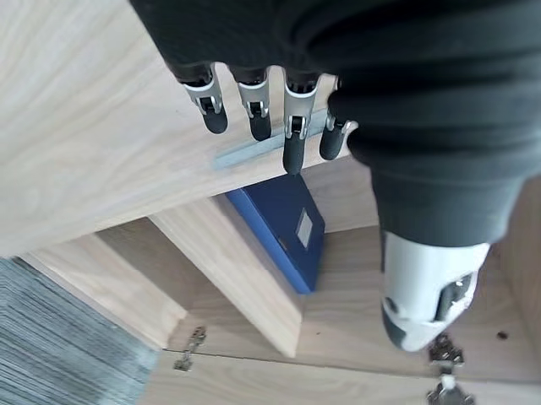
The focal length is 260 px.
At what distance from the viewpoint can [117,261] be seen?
65.0cm

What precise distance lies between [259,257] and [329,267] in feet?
0.707

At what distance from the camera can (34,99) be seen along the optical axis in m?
0.246

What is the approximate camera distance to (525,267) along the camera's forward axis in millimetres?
372

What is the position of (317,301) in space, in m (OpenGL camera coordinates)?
(0.092, -0.191, -0.595)

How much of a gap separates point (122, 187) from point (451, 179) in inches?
12.70

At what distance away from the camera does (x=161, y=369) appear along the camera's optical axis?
0.663 meters

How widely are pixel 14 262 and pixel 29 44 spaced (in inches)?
20.93

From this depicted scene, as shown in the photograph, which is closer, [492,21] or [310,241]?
[492,21]

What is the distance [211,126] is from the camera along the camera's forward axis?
141 millimetres

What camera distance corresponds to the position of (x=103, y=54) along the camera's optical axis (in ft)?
0.660

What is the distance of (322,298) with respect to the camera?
0.595m

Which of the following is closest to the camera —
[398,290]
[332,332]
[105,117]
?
[398,290]

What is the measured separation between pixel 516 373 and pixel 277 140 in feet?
1.570

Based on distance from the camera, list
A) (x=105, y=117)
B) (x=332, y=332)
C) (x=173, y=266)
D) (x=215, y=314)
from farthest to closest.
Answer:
(x=173, y=266) → (x=215, y=314) → (x=332, y=332) → (x=105, y=117)

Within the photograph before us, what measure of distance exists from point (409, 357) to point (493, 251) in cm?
24.5

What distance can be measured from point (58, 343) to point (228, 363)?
374mm

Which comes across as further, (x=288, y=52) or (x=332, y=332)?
(x=332, y=332)

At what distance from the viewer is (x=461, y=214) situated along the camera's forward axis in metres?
0.069

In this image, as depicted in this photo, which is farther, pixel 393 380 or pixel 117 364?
pixel 117 364

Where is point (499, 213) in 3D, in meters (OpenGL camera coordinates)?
(0.057, 0.001, -0.068)

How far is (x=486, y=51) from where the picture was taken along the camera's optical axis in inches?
1.90

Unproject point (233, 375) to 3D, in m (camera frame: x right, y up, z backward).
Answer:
(-0.091, -0.340, -0.567)
